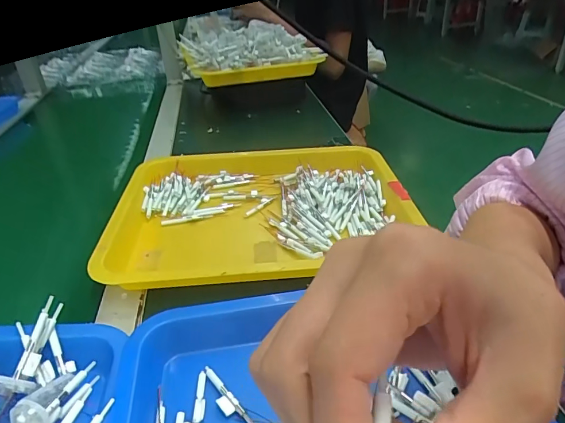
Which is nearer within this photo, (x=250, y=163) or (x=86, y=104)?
(x=250, y=163)

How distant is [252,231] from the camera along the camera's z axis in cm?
46.2

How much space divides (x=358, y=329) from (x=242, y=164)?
484 millimetres

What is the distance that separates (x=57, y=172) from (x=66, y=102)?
0.667 feet

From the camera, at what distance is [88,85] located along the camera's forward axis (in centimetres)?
109.6

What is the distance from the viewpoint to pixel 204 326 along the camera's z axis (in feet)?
1.075

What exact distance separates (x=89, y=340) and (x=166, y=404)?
7.7cm

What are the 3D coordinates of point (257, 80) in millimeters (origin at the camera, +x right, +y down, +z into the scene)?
(-48, -252, 789)

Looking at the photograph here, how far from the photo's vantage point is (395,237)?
0.384 ft

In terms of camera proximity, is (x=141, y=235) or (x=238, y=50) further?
(x=238, y=50)

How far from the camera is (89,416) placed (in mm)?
284

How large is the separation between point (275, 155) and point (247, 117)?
27.1cm

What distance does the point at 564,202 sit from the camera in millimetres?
244

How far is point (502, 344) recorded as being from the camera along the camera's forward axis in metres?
0.116

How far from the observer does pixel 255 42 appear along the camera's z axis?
79.9cm

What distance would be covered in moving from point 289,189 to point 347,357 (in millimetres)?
422

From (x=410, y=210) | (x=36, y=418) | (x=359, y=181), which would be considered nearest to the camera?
(x=36, y=418)

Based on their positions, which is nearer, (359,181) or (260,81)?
(359,181)

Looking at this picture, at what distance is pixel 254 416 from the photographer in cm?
27.9

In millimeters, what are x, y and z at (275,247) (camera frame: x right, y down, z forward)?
(-7, 39, 441)

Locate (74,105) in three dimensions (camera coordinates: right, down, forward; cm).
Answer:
(-57.9, -29.5, 114.2)

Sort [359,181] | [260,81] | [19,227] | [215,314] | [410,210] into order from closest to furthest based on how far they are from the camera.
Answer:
[215,314], [410,210], [359,181], [260,81], [19,227]

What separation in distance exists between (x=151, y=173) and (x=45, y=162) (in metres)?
0.705
